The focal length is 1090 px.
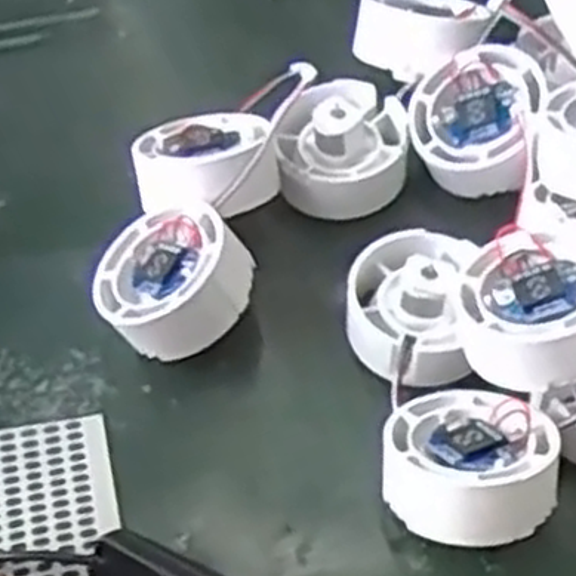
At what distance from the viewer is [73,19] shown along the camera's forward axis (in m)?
0.523

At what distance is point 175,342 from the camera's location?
1.247 ft

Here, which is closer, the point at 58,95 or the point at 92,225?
the point at 92,225

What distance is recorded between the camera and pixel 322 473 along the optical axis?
37.1cm

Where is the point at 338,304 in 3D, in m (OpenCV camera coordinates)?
(0.019, 0.006, 0.412)

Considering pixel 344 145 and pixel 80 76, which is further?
pixel 80 76

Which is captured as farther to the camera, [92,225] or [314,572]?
[92,225]

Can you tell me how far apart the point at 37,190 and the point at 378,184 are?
0.465 ft

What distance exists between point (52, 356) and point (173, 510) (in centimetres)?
8.2

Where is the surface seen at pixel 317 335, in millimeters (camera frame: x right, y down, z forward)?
(11, 18, 406)

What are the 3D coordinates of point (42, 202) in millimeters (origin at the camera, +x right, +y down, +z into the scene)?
(-102, -35, 450)

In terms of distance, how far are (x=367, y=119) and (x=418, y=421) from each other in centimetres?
14.3

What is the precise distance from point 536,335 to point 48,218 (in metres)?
0.209

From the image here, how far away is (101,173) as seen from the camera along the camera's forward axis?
455 millimetres

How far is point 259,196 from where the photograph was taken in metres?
0.411

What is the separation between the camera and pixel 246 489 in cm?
36.2

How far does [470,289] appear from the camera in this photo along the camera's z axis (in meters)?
0.359

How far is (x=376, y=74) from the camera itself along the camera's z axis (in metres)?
0.467

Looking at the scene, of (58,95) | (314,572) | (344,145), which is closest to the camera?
(314,572)

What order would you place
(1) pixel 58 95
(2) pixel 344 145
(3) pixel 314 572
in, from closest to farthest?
1. (3) pixel 314 572
2. (2) pixel 344 145
3. (1) pixel 58 95

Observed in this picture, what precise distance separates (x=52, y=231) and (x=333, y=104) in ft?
0.403

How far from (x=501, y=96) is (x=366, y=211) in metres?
0.067

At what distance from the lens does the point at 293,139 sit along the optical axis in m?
0.450
